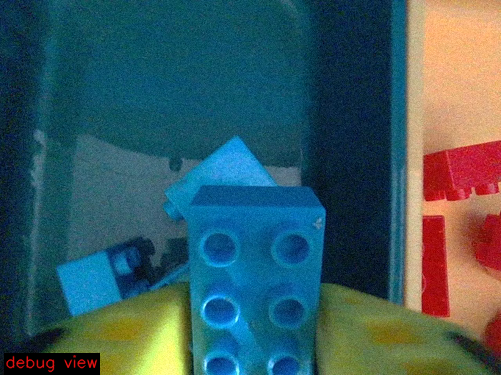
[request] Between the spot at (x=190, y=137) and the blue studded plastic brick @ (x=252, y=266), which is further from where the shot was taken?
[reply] spot at (x=190, y=137)
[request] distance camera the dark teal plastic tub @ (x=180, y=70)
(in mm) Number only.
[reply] 159
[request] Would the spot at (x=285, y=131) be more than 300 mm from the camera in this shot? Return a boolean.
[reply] False
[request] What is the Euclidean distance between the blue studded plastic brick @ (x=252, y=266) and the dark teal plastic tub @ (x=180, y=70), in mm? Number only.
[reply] 123
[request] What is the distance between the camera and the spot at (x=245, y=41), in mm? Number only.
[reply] 164
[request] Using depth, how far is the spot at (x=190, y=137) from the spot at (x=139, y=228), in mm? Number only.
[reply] 53
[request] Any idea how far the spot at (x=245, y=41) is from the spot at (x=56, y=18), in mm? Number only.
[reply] 95
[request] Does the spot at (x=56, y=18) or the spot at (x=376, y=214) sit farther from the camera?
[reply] spot at (x=56, y=18)
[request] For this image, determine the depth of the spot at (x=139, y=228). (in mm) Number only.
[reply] 150
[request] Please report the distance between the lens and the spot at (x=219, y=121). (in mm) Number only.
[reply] 159
